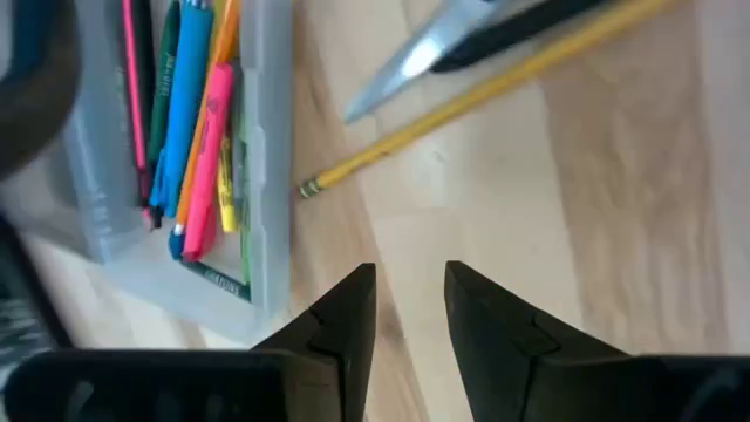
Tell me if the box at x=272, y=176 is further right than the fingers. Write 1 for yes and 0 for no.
0

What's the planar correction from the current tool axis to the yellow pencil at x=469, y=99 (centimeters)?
Right 2.6 centimeters and up 4.7 centimeters

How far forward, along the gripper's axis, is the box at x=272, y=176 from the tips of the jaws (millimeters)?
73 millimeters

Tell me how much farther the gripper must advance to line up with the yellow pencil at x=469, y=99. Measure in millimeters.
61 millimeters

